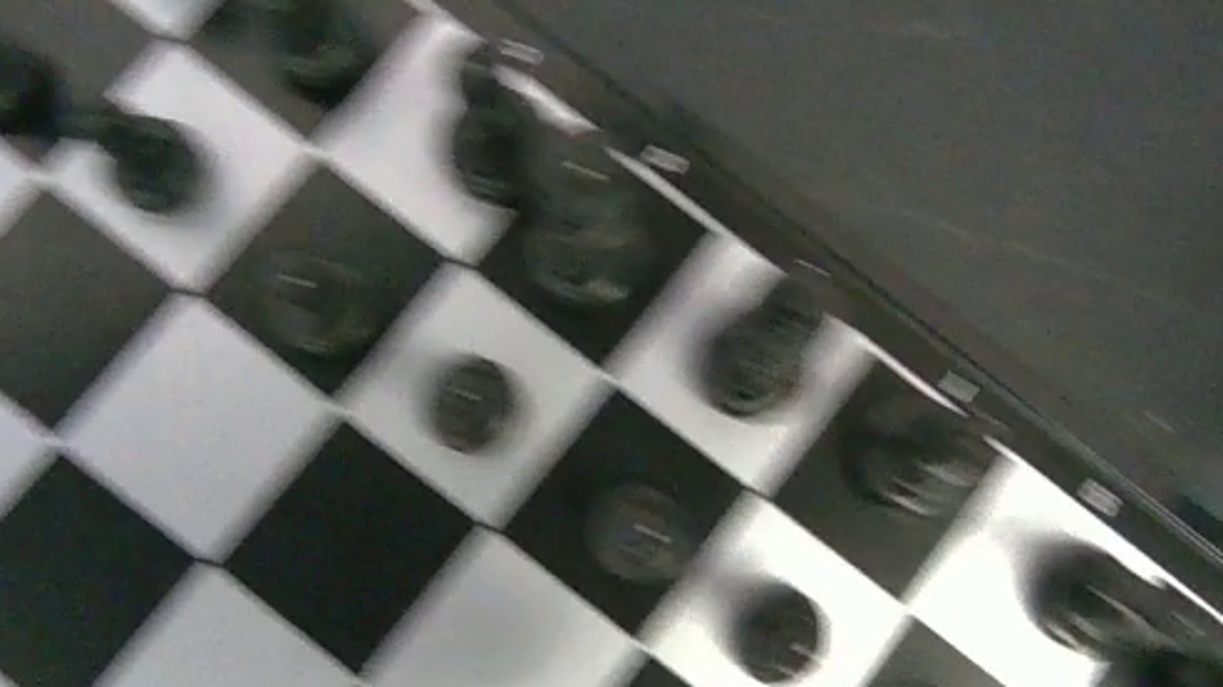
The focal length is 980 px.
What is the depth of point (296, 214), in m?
0.16
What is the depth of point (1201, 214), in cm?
19.2
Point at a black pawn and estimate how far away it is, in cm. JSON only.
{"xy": [780, 621], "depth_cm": 15.6}
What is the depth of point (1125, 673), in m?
0.16
